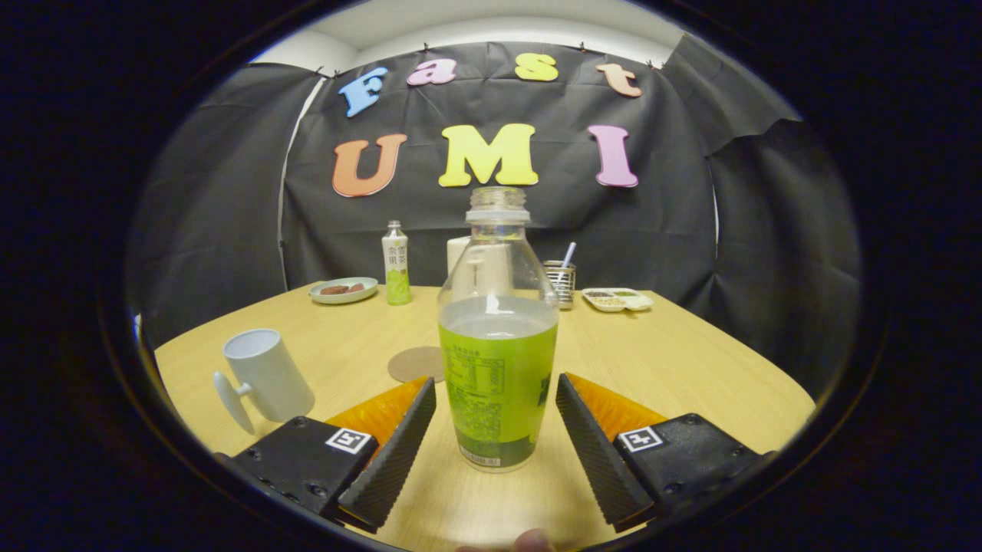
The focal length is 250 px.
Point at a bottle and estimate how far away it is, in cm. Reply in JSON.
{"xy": [495, 300], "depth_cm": 11.7}
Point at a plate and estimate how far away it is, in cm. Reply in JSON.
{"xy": [611, 300], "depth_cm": 54.3}
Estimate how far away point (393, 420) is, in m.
0.089
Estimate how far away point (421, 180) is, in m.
0.760
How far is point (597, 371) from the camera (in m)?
0.279
